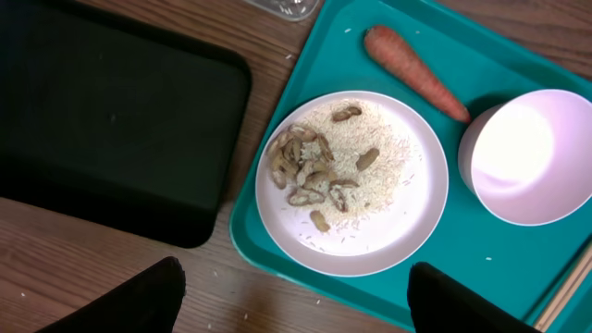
**Question:** If only the gripper can be moved, which way, left or right, should it go in the camera image to line up with the carrot?
**Answer:** Right

**Question:** With columns numbered from the right edge, is the column shift that would bring the carrot to the centre positive or negative?
**Answer:** Positive

